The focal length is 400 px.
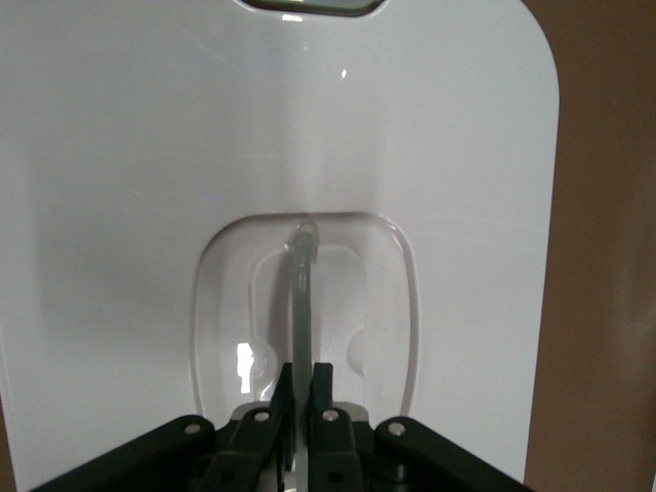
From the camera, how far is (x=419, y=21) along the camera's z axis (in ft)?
0.652

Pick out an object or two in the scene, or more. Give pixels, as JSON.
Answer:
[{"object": "clear handle", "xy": [301, 297]}]

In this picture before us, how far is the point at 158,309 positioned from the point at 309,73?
0.139m

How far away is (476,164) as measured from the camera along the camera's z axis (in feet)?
0.737

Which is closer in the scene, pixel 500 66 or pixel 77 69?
pixel 77 69

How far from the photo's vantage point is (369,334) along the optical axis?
0.224 meters

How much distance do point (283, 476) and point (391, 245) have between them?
134 mm

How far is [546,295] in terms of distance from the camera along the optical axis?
1.382ft

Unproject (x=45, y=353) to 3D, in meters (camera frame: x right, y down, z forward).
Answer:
(-0.137, 0.049, 0.189)

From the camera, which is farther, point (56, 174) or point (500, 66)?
point (500, 66)

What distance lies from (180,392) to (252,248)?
0.084 m

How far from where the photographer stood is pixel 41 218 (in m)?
0.179

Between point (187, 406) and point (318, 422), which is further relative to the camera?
point (187, 406)

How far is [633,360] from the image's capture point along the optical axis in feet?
1.503

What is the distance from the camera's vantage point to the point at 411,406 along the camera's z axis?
243 mm

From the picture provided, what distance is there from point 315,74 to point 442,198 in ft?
0.315

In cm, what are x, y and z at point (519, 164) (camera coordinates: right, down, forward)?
(10.9, -5.0, 23.0)

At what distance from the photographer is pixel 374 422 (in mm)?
234
